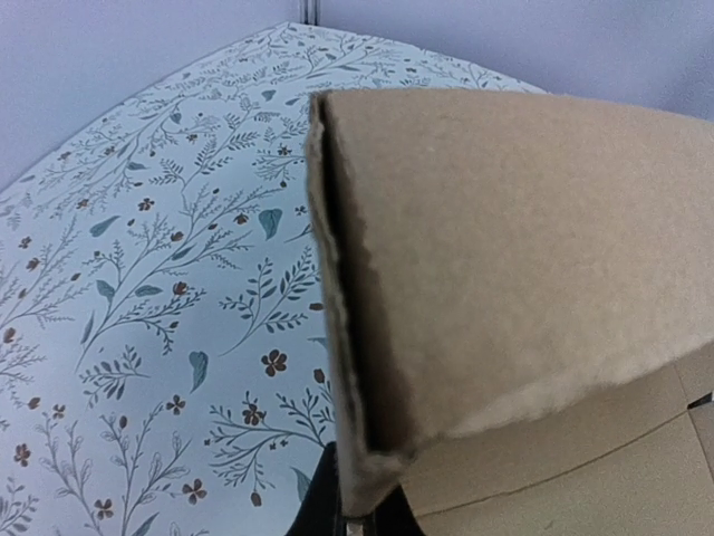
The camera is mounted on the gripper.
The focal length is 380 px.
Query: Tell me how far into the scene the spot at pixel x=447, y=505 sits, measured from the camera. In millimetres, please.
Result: 164 millimetres
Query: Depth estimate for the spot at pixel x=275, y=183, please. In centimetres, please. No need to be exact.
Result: 33 centimetres
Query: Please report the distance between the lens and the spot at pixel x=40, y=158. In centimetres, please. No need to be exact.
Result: 37 centimetres
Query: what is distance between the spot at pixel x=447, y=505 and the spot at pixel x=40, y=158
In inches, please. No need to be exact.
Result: 22 inches
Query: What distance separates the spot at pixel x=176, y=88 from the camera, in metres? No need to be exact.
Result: 0.46 metres
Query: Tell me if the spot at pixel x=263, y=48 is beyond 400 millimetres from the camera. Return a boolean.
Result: True
